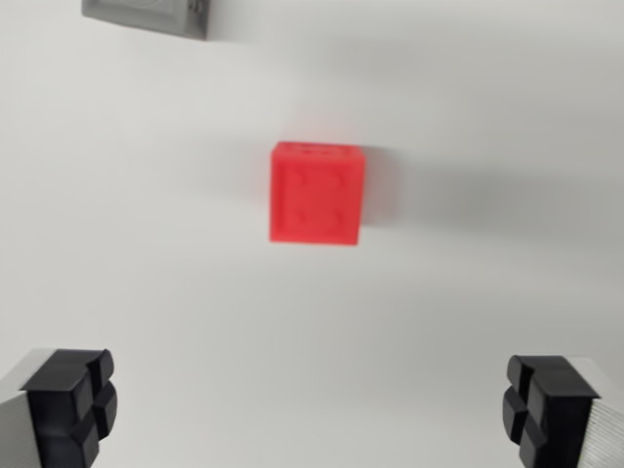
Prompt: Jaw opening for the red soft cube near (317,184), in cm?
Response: 5.2 cm

